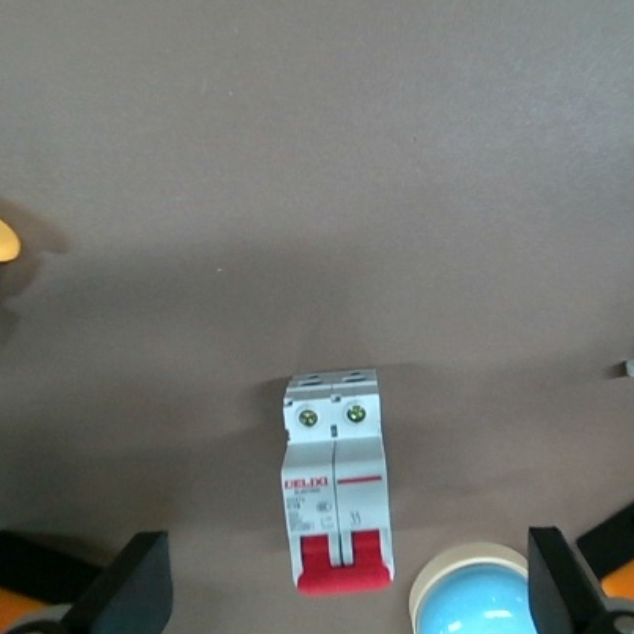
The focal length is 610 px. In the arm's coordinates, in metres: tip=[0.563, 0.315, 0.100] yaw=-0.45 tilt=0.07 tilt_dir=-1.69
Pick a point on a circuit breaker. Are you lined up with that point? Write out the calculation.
Circuit breaker: pixel (337, 474)
Going straight down, the gripper lands at: (352, 473)
Offset right in the picture: about -0.005 m
Offset up in the picture: about 0.000 m
Picture right, in the arm's axes = (cos(yaw), sin(yaw)) = (cos(-0.45), sin(-0.45)) = (0.900, -0.435)
Picture up, in the arm's axes = (-sin(yaw), cos(yaw)) = (0.435, 0.900)
Move = offset right * picture right + offset up * picture up = -0.005 * (0.900, -0.435) + 0.000 * (0.435, 0.900) = (-0.005, 0.002) m
Target = tip + move = (0.563, 0.315) + (-0.005, 0.002) = (0.558, 0.317) m
Length of the move = sqrt((-0.005)^2 + 0.002^2) = 0.005 m
Lined up (within 0.02 m)? 0.005 < 0.02, so yes
